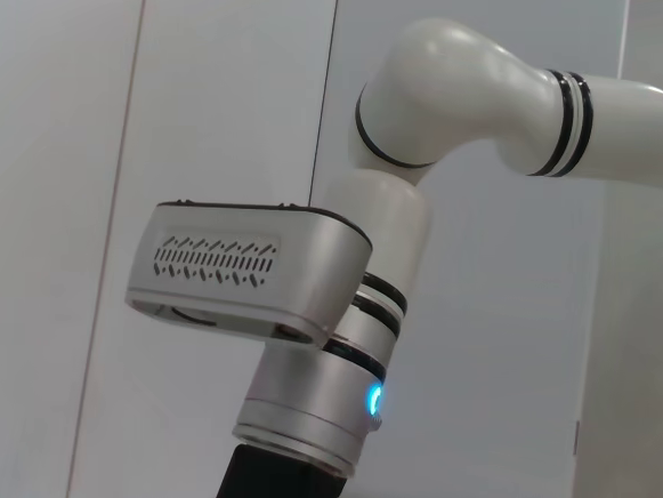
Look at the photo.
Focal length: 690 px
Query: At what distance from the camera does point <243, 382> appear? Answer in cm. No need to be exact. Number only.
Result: 86
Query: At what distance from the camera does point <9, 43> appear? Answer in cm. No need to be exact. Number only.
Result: 49
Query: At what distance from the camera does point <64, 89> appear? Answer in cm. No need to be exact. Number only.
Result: 54
